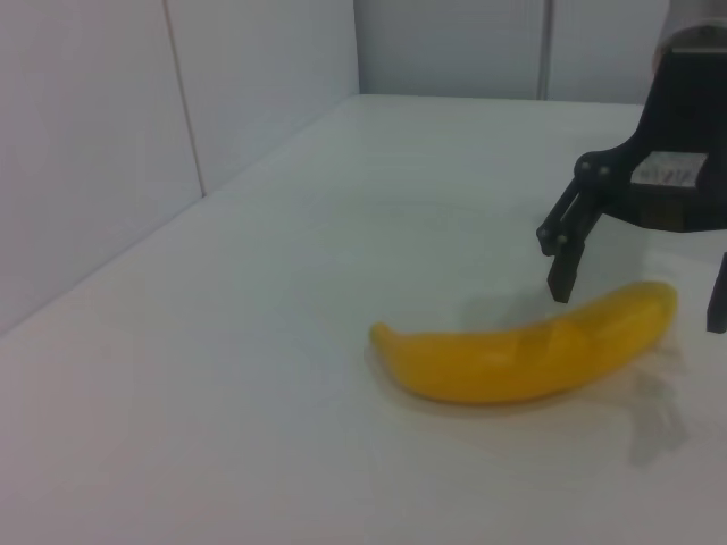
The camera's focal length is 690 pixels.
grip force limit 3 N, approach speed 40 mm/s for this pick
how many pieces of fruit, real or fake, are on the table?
There is one.

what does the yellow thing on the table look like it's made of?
It looks like smooth plastic, like a toy fruit.

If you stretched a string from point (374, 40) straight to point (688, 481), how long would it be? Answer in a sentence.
It comes to 27.7 inches.

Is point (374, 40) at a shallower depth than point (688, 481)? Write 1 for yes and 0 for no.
0

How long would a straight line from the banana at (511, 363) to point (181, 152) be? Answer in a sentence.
My estimate is 14.2 inches.

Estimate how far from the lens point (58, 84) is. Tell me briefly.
Roughly 18.1 inches from the viewpoint.

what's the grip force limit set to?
3 N

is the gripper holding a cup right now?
no, no cup

